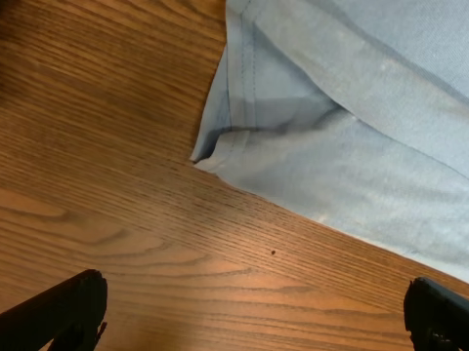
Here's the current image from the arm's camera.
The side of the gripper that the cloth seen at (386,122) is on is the right.
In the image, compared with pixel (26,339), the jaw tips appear higher.
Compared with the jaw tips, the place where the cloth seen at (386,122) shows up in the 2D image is higher.
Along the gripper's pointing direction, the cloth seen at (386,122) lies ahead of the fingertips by 107 mm.
